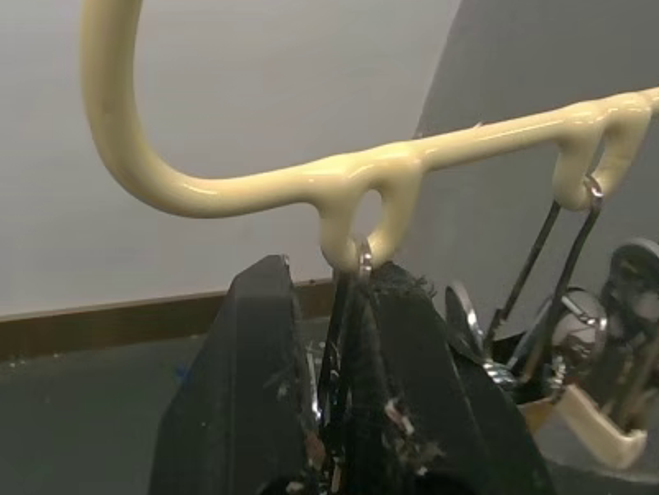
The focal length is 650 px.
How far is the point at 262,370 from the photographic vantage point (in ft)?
0.231

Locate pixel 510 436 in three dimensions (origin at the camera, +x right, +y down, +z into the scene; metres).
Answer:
(0.018, 0.019, 0.067)

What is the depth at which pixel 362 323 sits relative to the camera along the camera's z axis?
0.081m

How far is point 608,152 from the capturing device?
11.3 centimetres

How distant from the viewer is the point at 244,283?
82 millimetres

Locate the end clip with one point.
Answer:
(337, 392)

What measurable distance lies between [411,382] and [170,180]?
0.036 metres

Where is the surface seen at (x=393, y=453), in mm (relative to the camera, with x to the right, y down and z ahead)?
(6, 20, 64)

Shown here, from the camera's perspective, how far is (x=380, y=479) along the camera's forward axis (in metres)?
0.067

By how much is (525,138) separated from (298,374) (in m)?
0.054

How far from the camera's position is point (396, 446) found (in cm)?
6.4

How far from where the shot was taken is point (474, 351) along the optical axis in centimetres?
8.1

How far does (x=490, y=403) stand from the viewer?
0.071m
